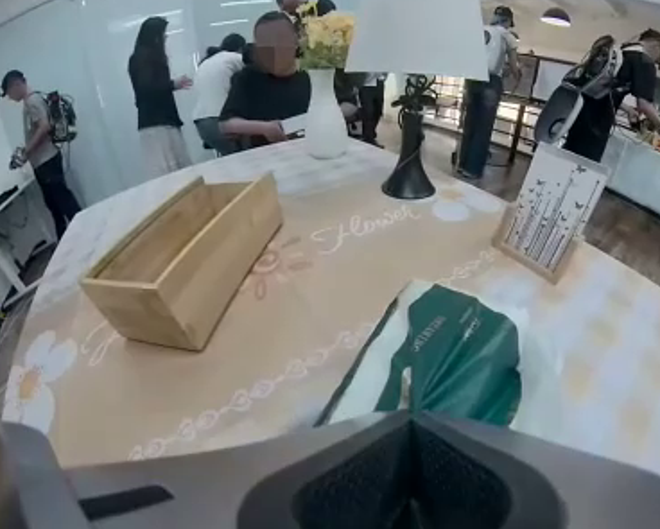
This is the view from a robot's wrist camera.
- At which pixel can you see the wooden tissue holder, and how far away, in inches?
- (185, 259), 9.2 inches
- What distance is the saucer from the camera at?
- This image doesn't seem to have a saucer in it.
